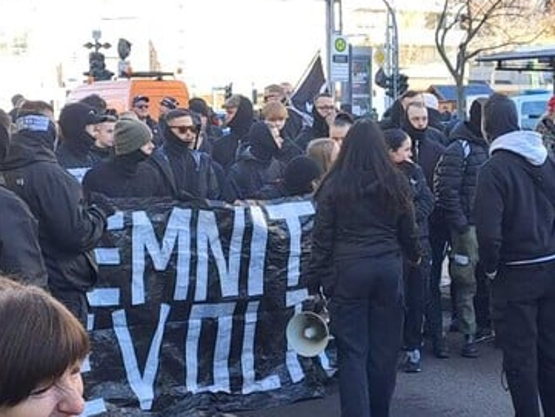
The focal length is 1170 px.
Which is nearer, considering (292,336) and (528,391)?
(528,391)

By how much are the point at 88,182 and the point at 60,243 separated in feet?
5.71

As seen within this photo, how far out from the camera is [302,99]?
60.1ft

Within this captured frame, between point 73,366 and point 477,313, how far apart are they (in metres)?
7.96

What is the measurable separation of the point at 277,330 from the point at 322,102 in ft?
16.3

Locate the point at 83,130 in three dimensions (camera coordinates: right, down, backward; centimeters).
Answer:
(-152, -62, -925)

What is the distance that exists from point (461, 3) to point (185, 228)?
57349 mm

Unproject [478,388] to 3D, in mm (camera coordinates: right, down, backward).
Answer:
(1407, 1256, -8092)

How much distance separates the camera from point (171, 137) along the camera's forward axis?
9.32 m

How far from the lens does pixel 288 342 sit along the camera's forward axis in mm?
7958

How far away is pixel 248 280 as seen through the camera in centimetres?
809

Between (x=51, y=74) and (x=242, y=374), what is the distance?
244 feet

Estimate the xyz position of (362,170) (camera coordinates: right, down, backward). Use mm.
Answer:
(491, -222, -6749)

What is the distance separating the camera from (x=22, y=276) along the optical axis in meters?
5.60

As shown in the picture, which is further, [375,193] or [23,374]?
[375,193]

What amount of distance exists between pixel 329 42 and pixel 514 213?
30.6 meters

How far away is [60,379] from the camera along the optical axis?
2.07 m

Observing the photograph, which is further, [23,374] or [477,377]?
[477,377]

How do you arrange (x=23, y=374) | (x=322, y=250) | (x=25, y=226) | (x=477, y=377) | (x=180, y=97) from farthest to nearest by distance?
(x=180, y=97) > (x=477, y=377) > (x=322, y=250) > (x=25, y=226) > (x=23, y=374)

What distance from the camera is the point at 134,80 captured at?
24882 millimetres

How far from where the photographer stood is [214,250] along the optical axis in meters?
7.93

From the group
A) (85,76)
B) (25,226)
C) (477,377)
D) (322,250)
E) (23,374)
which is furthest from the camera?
(85,76)

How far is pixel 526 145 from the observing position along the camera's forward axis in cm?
638
